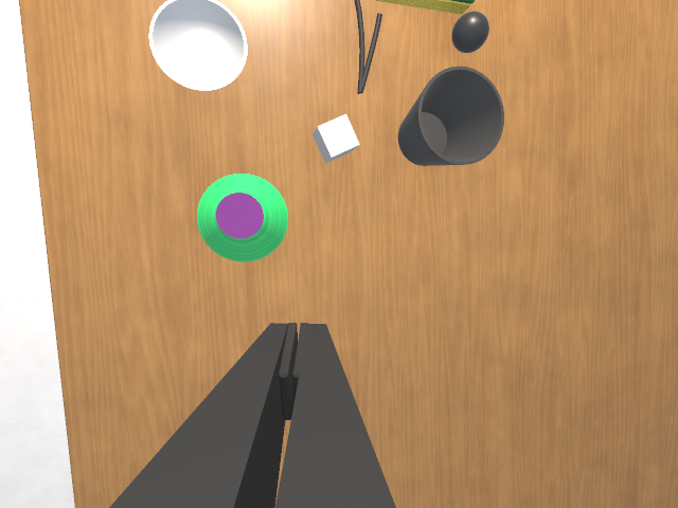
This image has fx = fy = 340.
<question>Give me the depth of the surface at (425, 288).</question>
<answer>41.7 cm.</answer>
<question>Is the cup seen at (452, 120) located more distant from the camera compared to the bottle seen at (243, 217)? Return a boolean.</question>
<answer>True</answer>
<question>The bowl seen at (198, 43) is how far from the camera?</question>
<answer>34.0 cm.</answer>
<question>Guess how far the surface at (310, 261) is from the lens.</question>
<answer>38.4 cm.</answer>
